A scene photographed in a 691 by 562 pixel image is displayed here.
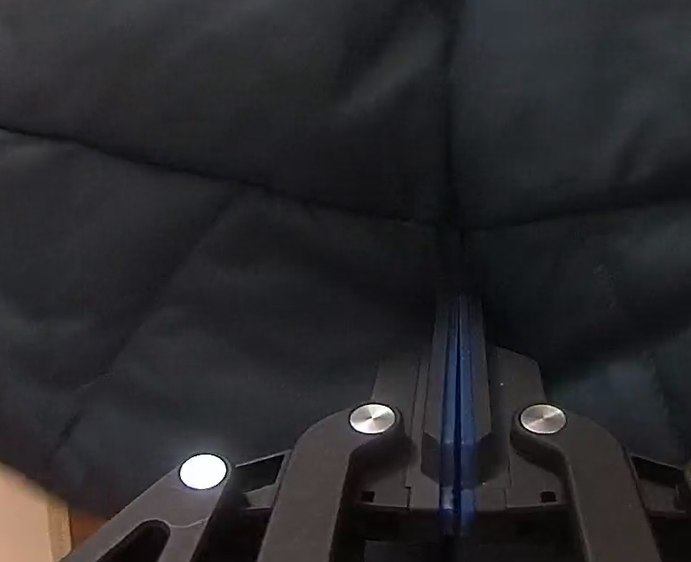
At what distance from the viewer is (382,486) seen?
0.074 meters

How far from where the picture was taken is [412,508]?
0.231 ft

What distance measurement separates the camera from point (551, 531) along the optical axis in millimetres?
68

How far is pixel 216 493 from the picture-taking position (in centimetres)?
6.9

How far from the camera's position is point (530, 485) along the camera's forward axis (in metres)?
0.071

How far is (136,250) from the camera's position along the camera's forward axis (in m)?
0.130

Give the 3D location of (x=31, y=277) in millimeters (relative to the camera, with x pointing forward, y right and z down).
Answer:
(136, -89, 4)

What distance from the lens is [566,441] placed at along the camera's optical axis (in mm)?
71

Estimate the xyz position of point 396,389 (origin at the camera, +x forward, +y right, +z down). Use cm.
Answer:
(9.4, 0.8, 1.9)

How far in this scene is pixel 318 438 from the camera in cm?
7.8

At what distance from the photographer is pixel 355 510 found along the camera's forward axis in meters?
0.071

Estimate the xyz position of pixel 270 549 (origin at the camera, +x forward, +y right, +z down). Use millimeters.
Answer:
(59, -10, 32)
